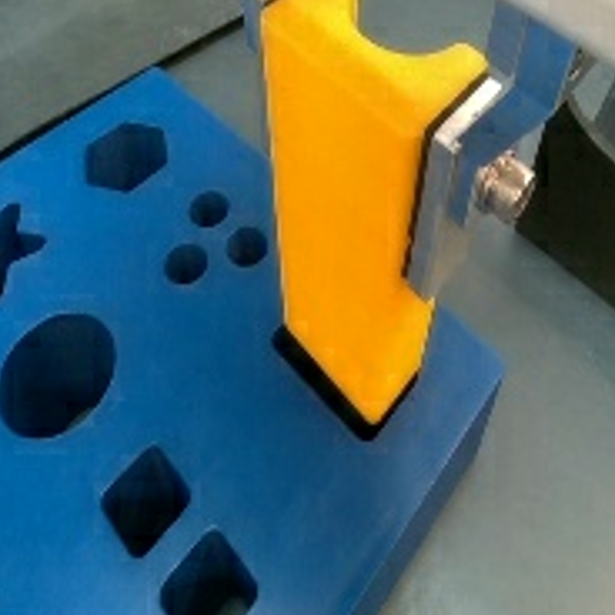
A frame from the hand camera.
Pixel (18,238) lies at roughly 0.255 meters from the camera.
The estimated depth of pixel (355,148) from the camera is 0.121 meters.
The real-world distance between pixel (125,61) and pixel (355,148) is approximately 0.310 meters.
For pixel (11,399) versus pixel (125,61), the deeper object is pixel (125,61).
